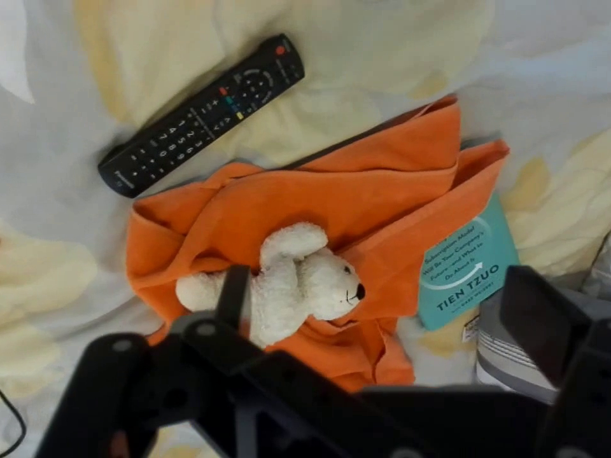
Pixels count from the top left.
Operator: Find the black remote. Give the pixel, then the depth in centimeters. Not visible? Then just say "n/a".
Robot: 202,117, 44 centimeters
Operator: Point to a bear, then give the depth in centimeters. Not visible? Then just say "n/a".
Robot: 281,290, 45 centimeters
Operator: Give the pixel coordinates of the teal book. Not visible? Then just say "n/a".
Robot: 469,267
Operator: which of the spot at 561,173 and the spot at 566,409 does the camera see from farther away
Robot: spot at 561,173
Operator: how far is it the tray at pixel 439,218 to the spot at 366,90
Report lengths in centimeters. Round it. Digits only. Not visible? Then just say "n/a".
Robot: n/a
